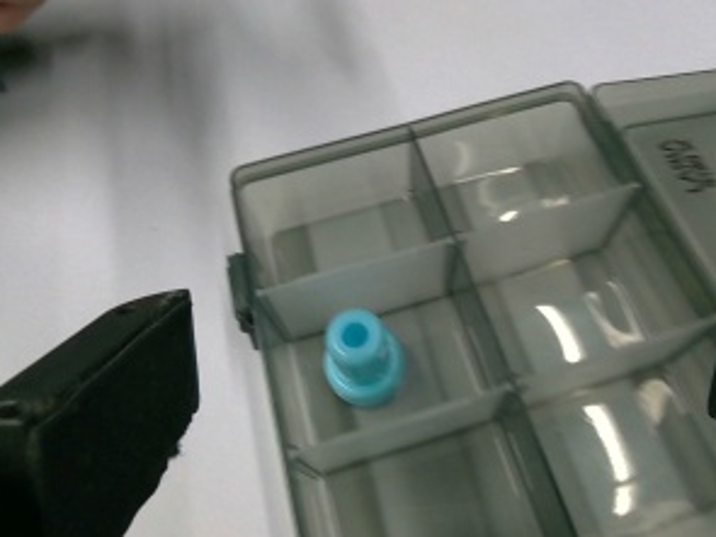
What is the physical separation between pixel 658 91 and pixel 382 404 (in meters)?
0.17

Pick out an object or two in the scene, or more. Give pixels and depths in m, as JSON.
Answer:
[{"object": "small blue plug", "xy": [358, 355], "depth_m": 0.151}]

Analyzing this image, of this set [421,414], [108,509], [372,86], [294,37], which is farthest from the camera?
[294,37]

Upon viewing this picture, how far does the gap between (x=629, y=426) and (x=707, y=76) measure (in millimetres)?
148

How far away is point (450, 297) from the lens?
0.642ft

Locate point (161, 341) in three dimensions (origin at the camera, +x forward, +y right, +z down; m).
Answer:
(0.078, -0.028, 0.010)

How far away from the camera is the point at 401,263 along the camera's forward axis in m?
0.17

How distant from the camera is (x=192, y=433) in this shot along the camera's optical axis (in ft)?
0.61

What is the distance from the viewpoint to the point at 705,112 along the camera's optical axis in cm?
20.9

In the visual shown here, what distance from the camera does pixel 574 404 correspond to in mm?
173

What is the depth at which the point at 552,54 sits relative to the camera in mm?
250

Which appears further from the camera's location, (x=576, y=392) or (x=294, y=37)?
(x=294, y=37)

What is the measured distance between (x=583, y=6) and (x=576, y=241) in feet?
0.50

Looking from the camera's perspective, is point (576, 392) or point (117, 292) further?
point (117, 292)

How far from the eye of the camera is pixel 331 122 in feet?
0.80

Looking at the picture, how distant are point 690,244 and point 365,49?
0.18 meters

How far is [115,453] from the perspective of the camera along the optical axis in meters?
0.07

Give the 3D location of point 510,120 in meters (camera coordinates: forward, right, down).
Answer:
(0.192, 0.057, -0.055)
